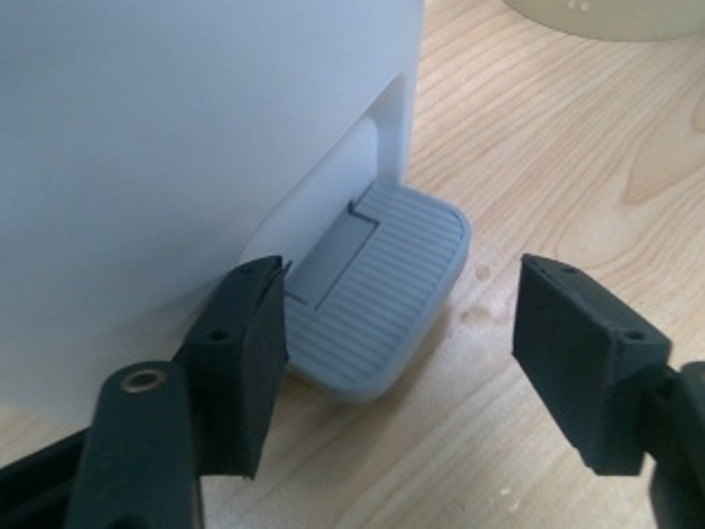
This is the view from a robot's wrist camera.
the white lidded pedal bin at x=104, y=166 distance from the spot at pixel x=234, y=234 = 0.024 m
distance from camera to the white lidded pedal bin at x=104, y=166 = 0.070 m
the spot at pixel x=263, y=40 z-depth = 0.081 m
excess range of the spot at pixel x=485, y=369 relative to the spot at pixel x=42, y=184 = 0.085 m
